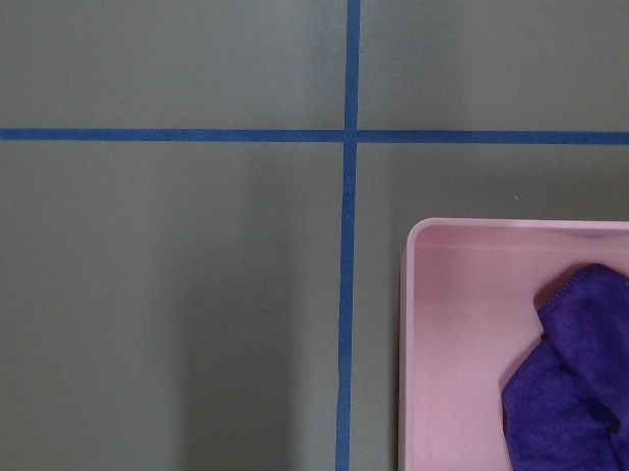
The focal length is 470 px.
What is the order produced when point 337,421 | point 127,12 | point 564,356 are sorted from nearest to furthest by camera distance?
point 564,356
point 337,421
point 127,12

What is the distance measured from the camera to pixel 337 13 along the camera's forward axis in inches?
14.71

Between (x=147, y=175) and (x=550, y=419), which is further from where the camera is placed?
(x=147, y=175)

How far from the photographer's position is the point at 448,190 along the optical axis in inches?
14.16

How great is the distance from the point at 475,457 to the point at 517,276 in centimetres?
13.5

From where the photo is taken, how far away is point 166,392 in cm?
36.4

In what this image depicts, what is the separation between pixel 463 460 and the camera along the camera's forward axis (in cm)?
34.3

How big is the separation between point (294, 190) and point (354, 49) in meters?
0.122

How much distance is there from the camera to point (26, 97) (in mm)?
386

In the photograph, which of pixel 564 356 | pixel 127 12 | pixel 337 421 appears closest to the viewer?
pixel 564 356

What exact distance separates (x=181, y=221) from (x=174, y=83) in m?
0.113

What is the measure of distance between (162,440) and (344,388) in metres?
0.147

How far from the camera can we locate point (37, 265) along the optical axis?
37.7 cm

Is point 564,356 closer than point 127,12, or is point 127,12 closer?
point 564,356

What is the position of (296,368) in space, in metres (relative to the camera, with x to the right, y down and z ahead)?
(-0.014, 0.102, 0.359)

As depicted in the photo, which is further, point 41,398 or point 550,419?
point 41,398

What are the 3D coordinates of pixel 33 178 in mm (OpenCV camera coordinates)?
(-230, -47, 382)

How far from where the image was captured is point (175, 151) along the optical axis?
0.375m

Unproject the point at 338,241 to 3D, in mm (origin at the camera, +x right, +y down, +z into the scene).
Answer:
(19, 4, 363)

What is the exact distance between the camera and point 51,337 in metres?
0.372

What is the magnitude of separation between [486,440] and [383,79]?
0.281 metres

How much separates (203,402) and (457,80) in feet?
1.040

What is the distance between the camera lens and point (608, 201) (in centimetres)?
35.2
